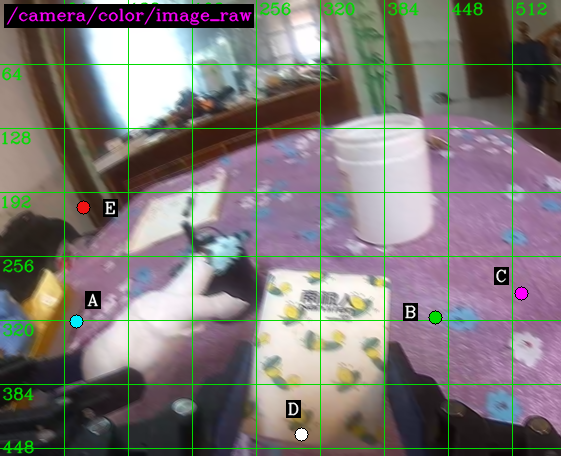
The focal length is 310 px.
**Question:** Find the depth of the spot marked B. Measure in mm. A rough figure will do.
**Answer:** About 186mm

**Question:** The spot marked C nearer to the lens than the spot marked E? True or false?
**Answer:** True

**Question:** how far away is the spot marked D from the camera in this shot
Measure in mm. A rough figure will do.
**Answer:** About 86mm

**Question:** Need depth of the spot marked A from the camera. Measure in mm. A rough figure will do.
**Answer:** About 345mm

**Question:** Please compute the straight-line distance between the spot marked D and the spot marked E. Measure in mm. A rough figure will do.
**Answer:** About 1842mm

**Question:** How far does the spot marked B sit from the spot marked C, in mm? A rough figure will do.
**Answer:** About 74mm

